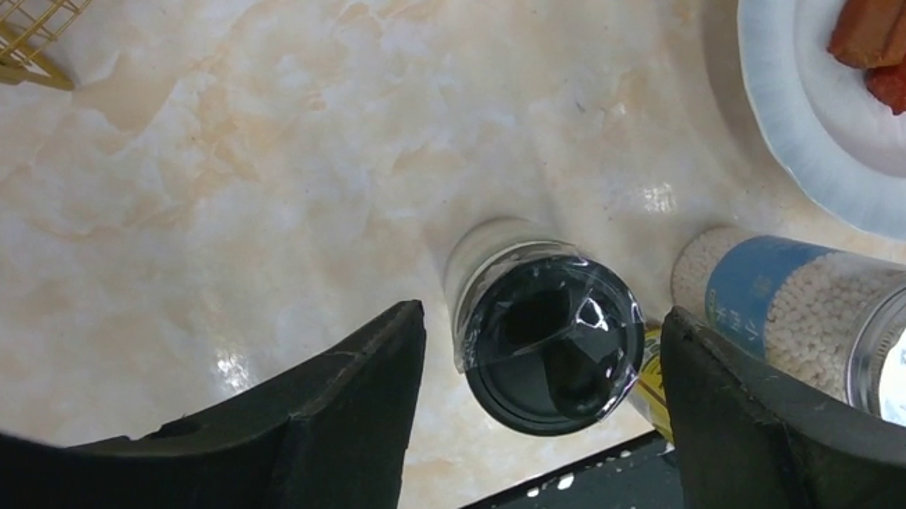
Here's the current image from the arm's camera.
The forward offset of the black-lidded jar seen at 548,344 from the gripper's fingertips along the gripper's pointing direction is 1.7 centimeters.
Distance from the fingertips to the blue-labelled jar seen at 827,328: 10.9 centimeters.
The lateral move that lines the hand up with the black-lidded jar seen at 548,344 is 0.4 centimeters right.
